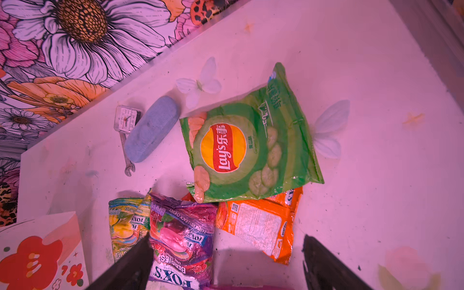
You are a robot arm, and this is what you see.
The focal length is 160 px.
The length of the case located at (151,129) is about 15.9 centimetres.
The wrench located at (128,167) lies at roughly 38.9 centimetres from the camera.
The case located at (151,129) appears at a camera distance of 34.0 centimetres.
